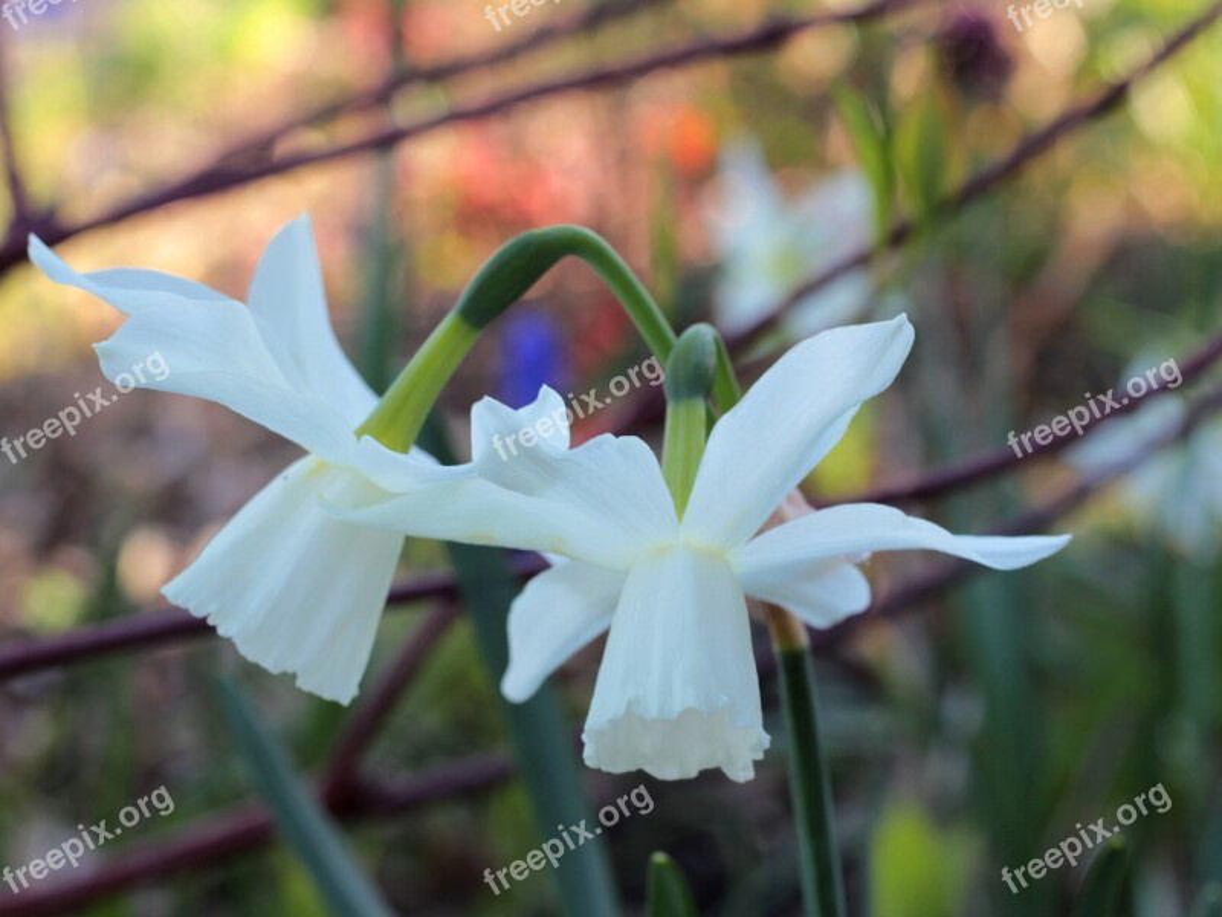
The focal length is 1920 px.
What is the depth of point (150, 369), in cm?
16.9
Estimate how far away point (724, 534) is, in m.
0.174
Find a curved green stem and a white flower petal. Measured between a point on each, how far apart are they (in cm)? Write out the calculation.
Curved green stem: pixel (489, 306), depth ~ 17.8 cm
White flower petal: pixel (524, 497), depth ~ 16.6 cm
Offset across the image ~ 1.8 cm
Depth offset = 17.8 - 16.6 = 1.2 cm
Distance = sqrt(offset across the image**2 + depth offset**2) = sqrt(1.8**2 + 1.2**2) = 2.2 cm
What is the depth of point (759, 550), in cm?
17.2
